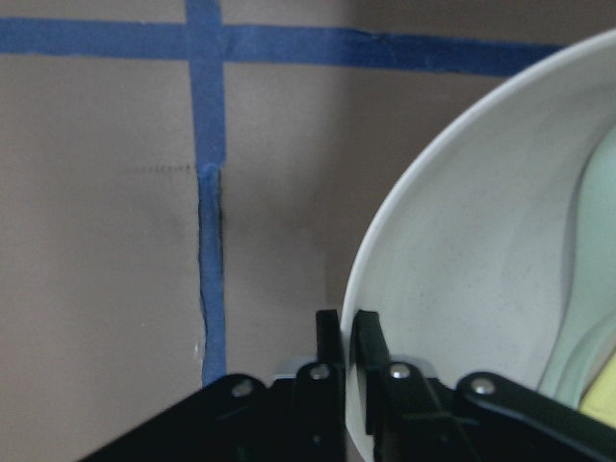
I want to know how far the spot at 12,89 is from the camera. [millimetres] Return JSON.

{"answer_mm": 136}

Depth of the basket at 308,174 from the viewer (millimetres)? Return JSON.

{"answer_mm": null}

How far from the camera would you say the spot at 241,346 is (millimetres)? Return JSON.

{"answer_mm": 179}

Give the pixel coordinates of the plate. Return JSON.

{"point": [463, 249]}

